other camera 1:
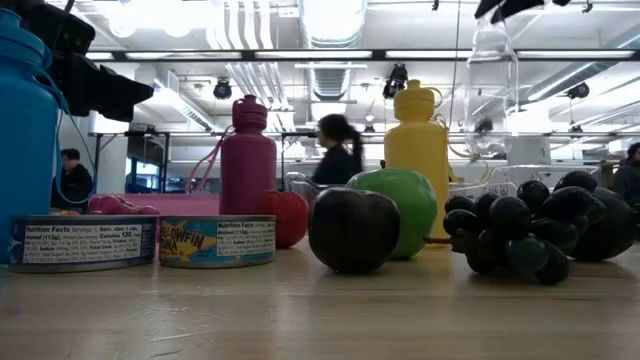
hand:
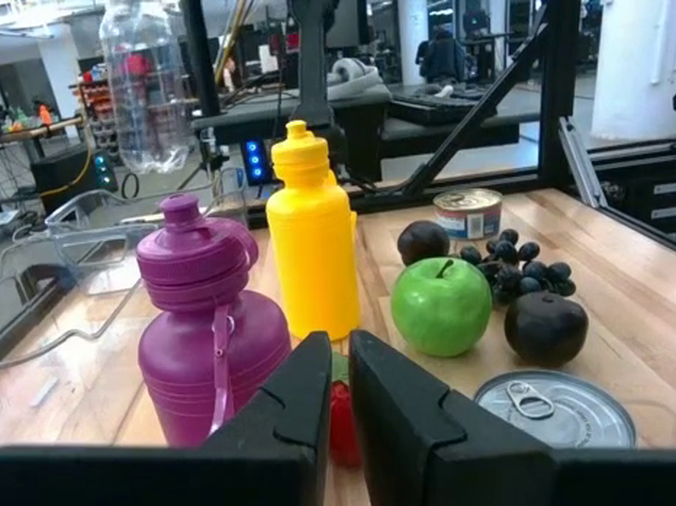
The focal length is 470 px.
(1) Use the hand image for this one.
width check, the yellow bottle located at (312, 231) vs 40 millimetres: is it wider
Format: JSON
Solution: {"result": true}
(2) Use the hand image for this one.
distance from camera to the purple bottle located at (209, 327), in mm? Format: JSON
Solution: {"result_mm": 200}
